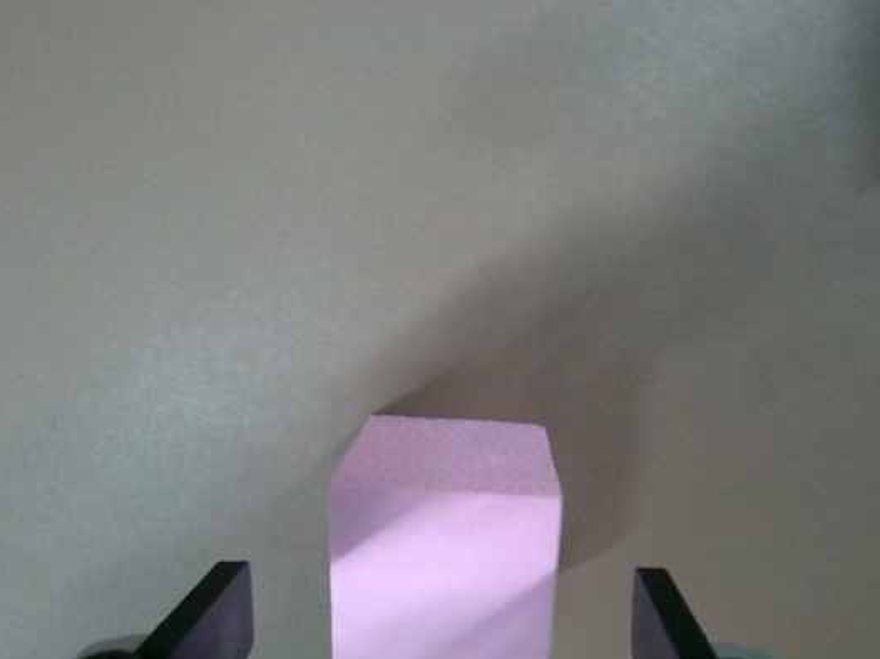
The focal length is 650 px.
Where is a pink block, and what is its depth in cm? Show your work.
Pixel: (442, 582)
Edge pixels: (332, 554), (558, 565)
Apparent size = sqrt((558 - 332)^2 + (565 - 554)^2) = 226 px
Actual size ≈ 5.7 cm
Distance = focal length * actual size / apparent size = 650 * 5.7 / 226 = 16.4 cm
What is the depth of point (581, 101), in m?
0.199
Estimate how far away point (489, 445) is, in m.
0.195
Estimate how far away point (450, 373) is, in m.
0.216
